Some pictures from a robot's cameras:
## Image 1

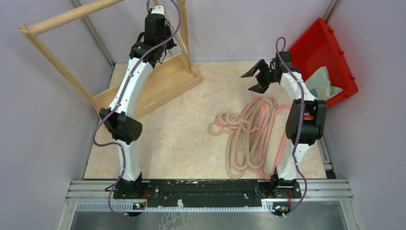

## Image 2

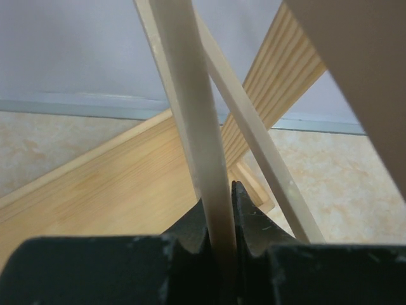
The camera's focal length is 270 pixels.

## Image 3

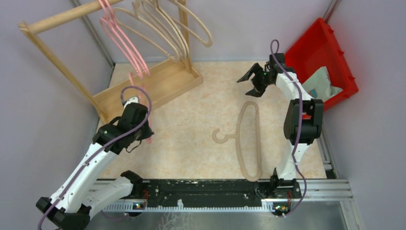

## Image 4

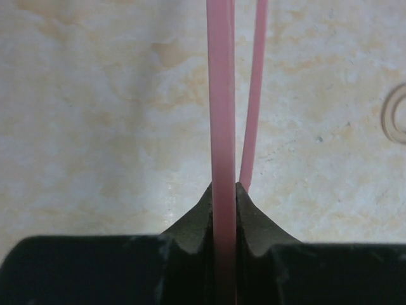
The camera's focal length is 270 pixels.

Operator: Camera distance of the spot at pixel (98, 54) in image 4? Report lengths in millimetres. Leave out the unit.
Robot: 279
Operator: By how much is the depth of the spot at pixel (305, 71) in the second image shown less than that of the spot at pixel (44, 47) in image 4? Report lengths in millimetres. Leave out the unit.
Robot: 96
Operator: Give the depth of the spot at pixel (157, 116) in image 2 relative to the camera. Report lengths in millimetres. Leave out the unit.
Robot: 470
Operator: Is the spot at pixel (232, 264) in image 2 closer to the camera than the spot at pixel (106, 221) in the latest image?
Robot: yep
